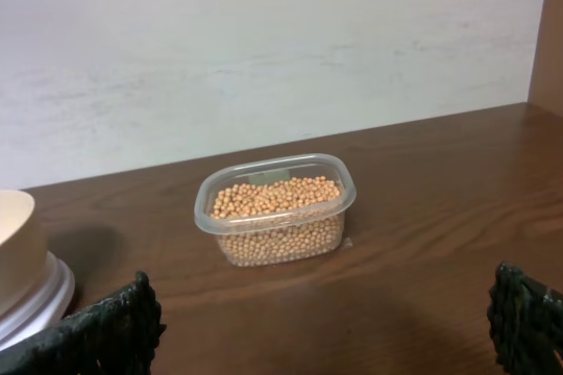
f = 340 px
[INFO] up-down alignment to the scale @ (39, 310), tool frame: 6.0 inches down
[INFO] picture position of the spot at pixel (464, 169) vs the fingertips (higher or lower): higher
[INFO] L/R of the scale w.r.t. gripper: left
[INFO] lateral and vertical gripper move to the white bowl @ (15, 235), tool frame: 9.6 inches left / 3.1 inches down
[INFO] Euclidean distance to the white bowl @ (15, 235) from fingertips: 11.8 inches
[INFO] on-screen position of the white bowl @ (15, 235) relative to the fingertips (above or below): above
